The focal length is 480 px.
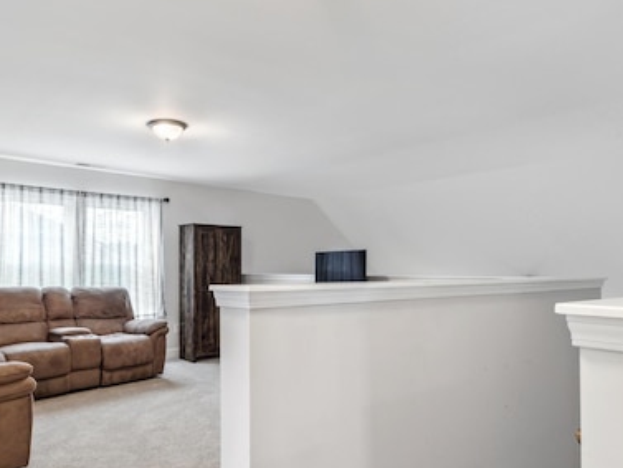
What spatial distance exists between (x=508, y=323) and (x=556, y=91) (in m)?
1.65

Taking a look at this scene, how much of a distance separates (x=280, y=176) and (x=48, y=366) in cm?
336

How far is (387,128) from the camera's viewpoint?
410 cm

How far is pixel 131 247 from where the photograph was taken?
19.2 feet

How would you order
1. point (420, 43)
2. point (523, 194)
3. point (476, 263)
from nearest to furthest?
point (420, 43) → point (523, 194) → point (476, 263)

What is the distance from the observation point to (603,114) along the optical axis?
3.81 meters

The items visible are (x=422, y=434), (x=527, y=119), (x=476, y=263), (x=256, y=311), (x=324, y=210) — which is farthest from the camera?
(x=324, y=210)

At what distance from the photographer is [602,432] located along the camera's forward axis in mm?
971

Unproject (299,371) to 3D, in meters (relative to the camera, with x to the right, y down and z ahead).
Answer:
(-0.05, 0.50, 1.70)

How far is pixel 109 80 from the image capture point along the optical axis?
2931mm

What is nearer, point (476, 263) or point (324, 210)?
point (476, 263)

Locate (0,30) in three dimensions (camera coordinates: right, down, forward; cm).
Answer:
(-152, -98, 228)

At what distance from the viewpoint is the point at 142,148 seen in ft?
15.0

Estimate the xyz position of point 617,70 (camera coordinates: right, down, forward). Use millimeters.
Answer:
(1775, -947, 3114)

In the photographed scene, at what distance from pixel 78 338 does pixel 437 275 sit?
4.53 metres

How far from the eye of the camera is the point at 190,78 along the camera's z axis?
296cm

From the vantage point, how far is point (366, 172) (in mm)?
5627

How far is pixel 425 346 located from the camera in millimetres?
2252

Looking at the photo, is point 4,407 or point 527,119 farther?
point 527,119

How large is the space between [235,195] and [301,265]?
1619mm

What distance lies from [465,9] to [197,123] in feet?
7.26

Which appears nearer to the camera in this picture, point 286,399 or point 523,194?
point 286,399

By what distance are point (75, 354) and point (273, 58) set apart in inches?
134
